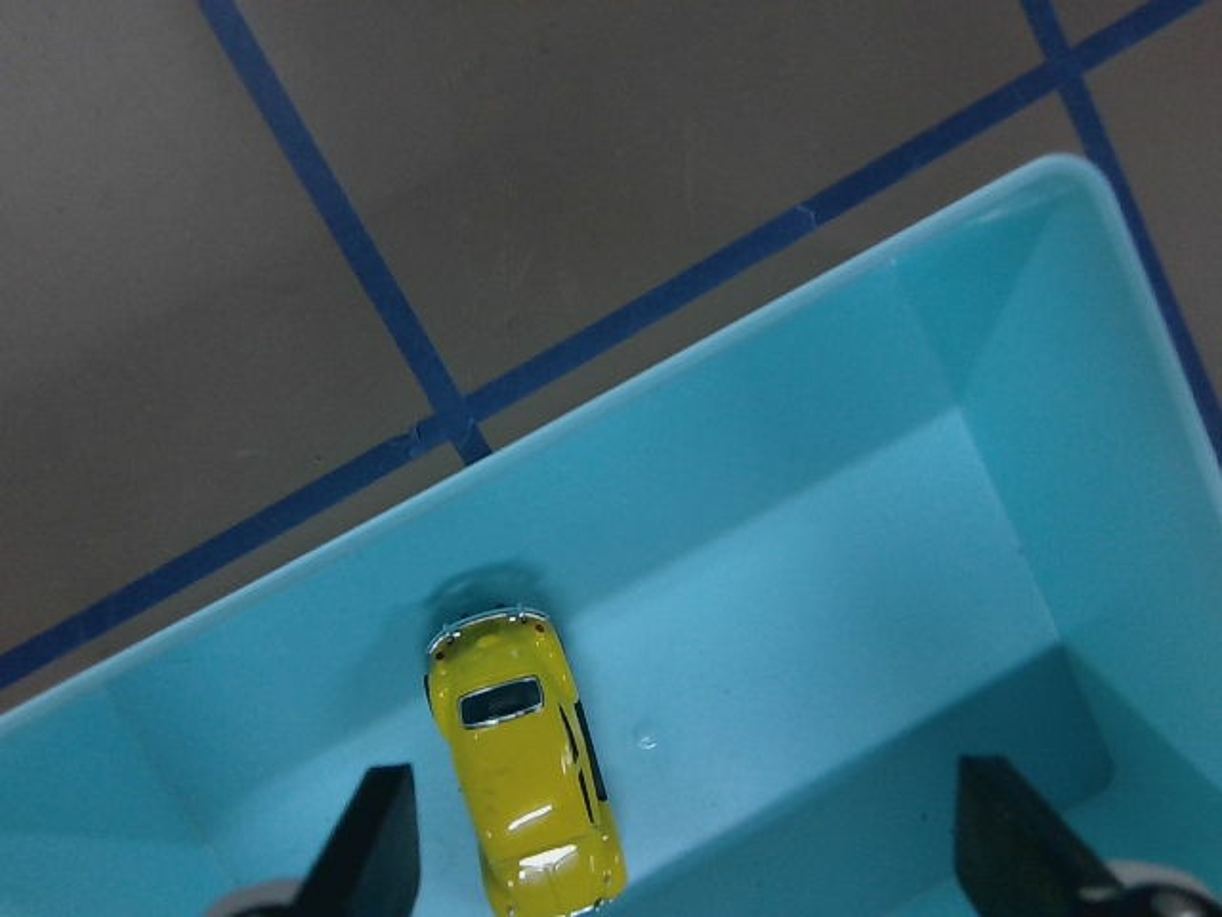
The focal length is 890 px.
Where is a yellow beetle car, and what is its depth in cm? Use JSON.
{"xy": [499, 682], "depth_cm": 27.5}
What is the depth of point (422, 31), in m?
0.280
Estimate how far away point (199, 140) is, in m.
0.277
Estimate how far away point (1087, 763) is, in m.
0.331
